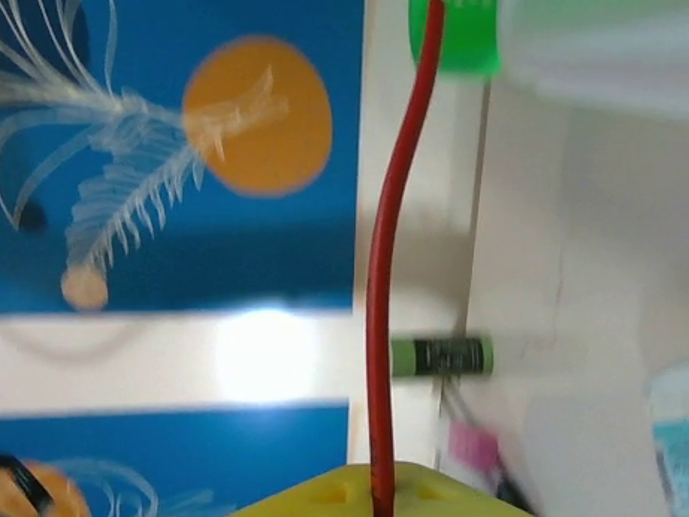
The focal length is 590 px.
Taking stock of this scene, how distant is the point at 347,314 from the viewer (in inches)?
28.42

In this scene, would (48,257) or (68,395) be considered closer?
(48,257)

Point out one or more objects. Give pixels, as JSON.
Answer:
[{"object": "red cable", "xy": [383, 314]}]

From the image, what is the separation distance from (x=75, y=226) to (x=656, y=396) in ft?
1.93

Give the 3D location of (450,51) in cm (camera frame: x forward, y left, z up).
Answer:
(49.8, -9.0, 17.4)

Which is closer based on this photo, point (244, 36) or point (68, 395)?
point (244, 36)

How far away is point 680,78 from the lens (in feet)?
0.58

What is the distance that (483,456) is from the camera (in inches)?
22.95

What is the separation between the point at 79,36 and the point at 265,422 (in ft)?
1.58

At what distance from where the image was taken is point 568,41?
27.6 centimetres

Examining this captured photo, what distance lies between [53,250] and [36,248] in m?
0.02

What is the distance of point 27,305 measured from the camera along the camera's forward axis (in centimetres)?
67.3

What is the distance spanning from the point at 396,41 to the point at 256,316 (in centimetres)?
35.1

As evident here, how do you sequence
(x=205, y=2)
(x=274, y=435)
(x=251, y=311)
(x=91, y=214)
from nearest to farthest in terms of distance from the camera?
1. (x=205, y=2)
2. (x=91, y=214)
3. (x=251, y=311)
4. (x=274, y=435)

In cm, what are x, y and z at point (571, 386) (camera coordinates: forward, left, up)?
(44.1, -17.6, -9.9)

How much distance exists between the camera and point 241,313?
0.70 metres

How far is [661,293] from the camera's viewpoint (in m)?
0.34

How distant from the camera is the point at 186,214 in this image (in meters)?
0.67
